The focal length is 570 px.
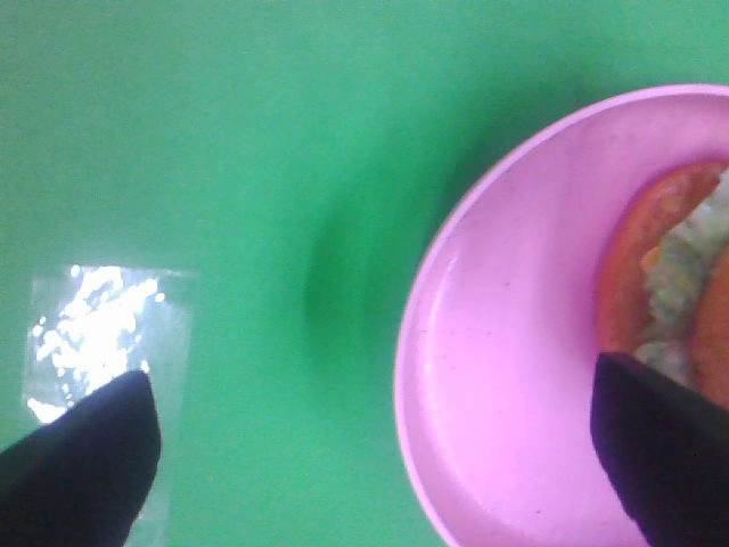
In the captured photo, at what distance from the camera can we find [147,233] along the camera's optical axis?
8.10 inches

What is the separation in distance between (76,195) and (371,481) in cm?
15.7

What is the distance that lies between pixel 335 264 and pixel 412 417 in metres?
0.064

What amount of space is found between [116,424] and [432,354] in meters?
0.134

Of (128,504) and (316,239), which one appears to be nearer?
(128,504)

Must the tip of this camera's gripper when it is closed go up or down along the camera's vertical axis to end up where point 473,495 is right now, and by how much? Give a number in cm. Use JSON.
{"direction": "down", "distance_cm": 6.3}

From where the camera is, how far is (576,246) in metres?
0.219

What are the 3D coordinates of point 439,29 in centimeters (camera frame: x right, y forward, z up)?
(2.7, 21.3, 8.3)

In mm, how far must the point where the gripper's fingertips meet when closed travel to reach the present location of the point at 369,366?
107

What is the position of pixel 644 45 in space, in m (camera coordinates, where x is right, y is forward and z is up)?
(0.110, 0.227, 0.082)

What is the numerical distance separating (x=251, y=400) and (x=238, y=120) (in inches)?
4.16

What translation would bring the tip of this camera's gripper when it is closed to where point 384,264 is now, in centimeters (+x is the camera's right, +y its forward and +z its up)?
(0.7, 10.1, 2.7)

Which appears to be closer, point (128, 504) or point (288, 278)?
point (128, 504)

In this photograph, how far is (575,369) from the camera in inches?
8.91

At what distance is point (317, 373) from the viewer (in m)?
0.223

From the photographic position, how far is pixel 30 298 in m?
0.202

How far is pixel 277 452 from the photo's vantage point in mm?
225

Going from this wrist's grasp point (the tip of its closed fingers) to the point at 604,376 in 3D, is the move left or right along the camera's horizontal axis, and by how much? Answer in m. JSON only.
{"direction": "right", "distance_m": 0.048}

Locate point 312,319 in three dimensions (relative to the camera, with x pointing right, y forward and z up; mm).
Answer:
(-20, 220, -26)

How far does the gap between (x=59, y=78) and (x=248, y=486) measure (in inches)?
6.45

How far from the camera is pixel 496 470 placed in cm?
22.5

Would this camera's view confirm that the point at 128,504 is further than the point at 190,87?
No

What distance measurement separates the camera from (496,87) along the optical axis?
22.0cm

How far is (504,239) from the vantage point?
215mm

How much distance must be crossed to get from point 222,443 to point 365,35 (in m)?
0.163
